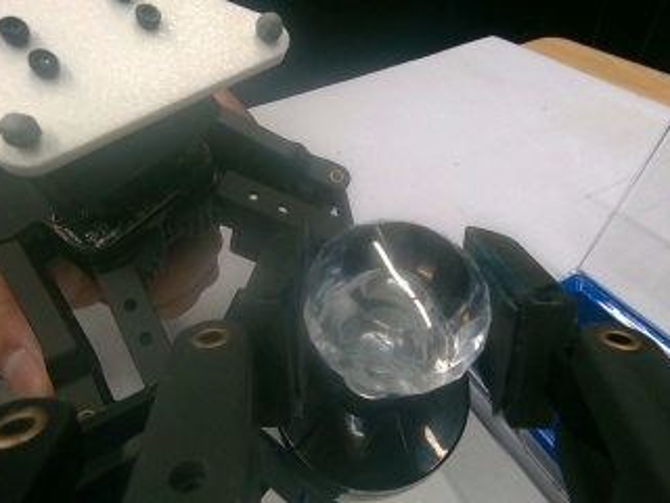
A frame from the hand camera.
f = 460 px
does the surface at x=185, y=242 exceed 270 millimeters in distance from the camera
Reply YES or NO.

NO

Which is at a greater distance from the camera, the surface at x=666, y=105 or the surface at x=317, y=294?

The surface at x=666, y=105

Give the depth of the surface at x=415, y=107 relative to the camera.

About 420 millimeters

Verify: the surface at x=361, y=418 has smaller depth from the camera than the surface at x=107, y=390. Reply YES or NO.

YES

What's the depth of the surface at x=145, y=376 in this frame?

About 118 millimeters

